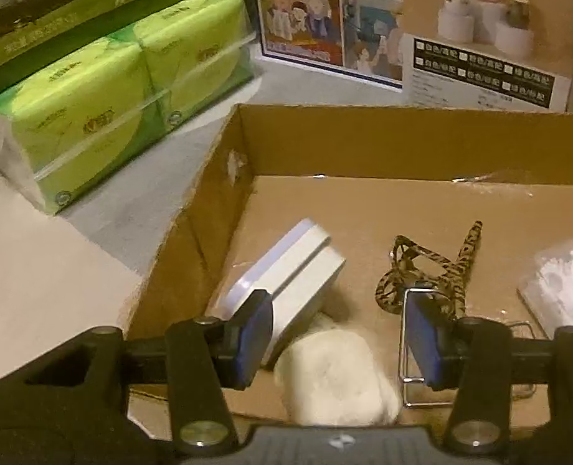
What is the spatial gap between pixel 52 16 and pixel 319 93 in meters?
0.26

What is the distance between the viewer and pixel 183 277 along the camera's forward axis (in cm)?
23.5

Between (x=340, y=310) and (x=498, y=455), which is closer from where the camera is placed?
(x=498, y=455)

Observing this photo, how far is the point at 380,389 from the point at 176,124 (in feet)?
1.03

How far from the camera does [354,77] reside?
1.490 ft

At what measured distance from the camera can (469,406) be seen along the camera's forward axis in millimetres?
67

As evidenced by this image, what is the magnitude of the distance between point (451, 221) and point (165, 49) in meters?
0.27

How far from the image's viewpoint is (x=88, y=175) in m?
0.35

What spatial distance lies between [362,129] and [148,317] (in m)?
0.19

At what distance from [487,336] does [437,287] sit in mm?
149

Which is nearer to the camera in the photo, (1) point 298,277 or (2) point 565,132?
(1) point 298,277

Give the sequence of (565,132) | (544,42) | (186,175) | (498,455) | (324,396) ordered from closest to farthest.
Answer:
1. (498,455)
2. (324,396)
3. (544,42)
4. (565,132)
5. (186,175)

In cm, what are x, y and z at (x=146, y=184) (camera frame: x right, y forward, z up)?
(-11.4, 36.2, 3.7)

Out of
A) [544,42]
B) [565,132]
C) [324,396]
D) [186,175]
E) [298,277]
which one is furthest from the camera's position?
[186,175]

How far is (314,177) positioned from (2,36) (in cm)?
28.0

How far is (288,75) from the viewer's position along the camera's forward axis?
1.542ft

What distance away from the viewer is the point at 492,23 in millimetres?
257

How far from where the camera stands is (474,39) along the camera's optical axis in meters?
0.27

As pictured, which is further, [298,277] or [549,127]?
[549,127]

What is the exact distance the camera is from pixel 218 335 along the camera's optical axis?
0.11m

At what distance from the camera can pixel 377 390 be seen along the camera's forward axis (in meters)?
0.18

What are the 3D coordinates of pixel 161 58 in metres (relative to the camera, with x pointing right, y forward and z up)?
(-0.110, 0.368, 0.146)

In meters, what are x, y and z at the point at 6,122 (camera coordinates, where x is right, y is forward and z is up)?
(-0.207, 0.288, 0.074)
